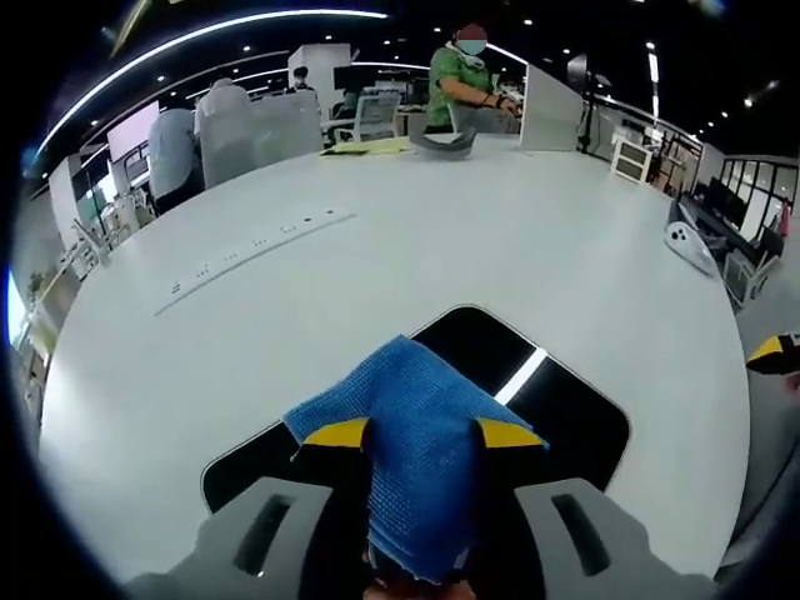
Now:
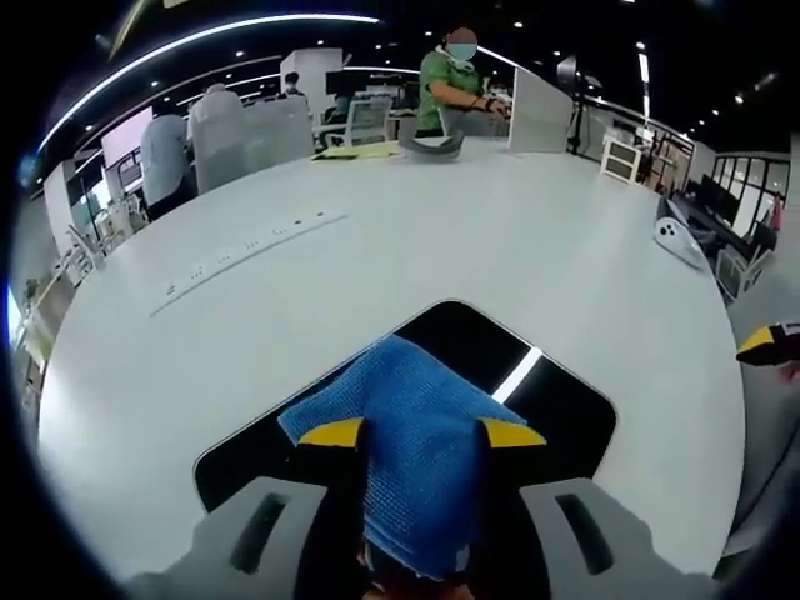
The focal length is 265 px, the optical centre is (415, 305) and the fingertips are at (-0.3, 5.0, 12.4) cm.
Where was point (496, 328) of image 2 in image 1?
[508, 331]
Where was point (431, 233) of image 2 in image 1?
[444, 233]
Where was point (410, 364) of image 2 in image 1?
[417, 365]
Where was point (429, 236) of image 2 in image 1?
[442, 237]
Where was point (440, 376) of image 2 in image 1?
[447, 378]
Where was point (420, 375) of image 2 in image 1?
[427, 377]
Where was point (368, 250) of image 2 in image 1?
[379, 250]
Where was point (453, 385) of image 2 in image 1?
[460, 389]
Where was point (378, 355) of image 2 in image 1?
[385, 356]
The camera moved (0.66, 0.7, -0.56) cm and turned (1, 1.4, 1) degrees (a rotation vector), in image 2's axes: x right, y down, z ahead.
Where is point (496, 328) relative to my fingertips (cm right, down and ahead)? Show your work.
In image 1: (508, 331)
Lens distortion: too large to triangulate
Estimated depth ≈ 18.3 cm
Right of the camera ≈ 5.8 cm
Down from the camera ≈ 1.7 cm
From the fingertips = (right, down, depth) − fingertips = (5.8, 1.7, 18.3) − (-0.3, 5.0, 12.4) = (6.1, -3.3, 5.9) cm
Between the fingers? no
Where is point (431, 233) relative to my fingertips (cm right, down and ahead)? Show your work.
In image 1: (444, 233)
Lens distortion: small
Corrected for the turn = (444, 233) rotated by (-1, -1.4, -1) degrees = (436, 238)
Disparity in x = 436 − 431 = 5 px, too small to triangulate
Estimated depth ≈ 29.8 cm
Right of the camera ≈ 1.9 cm
Down from the camera ≈ -8.3 cm
From the fingertips = (right, down, depth) − fingertips = (1.9, -8.3, 29.8) − (-0.3, 5.0, 12.4) = (2.2, -13.3, 17.4) cm
Between the fingers? no
